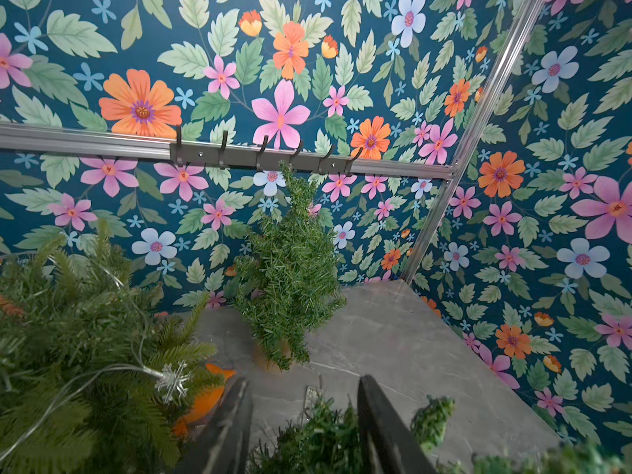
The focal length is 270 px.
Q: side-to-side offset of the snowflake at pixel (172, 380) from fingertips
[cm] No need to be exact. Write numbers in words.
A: Twelve centimetres to the left.
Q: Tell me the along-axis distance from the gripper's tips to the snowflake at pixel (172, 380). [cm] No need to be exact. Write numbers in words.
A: Nine centimetres.
